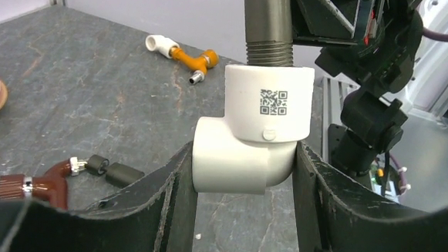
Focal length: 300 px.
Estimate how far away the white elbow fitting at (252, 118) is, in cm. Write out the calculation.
Actual span ≈ 5.2 cm
Edges: (250, 193), (255, 66)
Span in the image = sqrt((255 - 250)^2 + (193 - 66)^2) = 127 px
Distance from the camera = focal length * actual span / span in the image = 300 * 5.2 / 127 = 12.3 cm
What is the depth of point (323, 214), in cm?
8.8
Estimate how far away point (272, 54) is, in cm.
12.0
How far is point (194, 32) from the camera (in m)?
0.771
